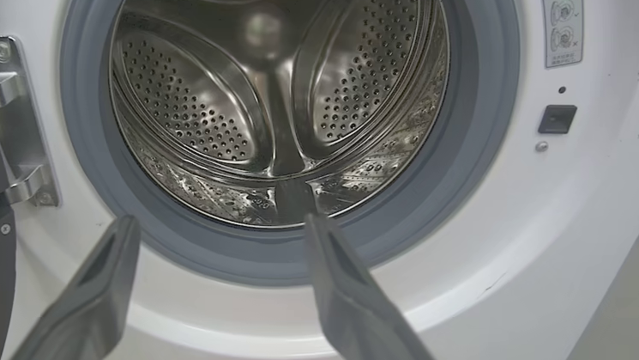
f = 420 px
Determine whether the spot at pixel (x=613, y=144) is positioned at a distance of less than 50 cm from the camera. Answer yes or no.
Yes.

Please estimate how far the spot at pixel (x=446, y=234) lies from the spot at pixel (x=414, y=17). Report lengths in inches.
16.7

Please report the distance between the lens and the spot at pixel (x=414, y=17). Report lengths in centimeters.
70.5

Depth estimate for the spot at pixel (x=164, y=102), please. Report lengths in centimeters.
70.2

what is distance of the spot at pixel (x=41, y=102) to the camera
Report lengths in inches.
11.7

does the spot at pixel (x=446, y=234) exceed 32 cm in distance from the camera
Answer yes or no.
Yes.

